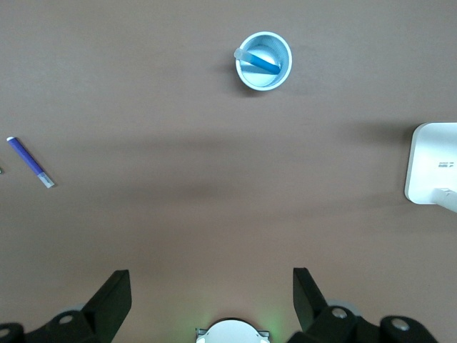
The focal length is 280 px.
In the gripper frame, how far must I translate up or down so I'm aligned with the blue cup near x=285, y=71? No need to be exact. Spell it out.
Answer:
Up by one hundred eighty-nine millimetres.
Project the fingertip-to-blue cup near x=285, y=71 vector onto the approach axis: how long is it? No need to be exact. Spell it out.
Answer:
Three hundred five millimetres.
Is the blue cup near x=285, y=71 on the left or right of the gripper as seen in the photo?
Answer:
Right.
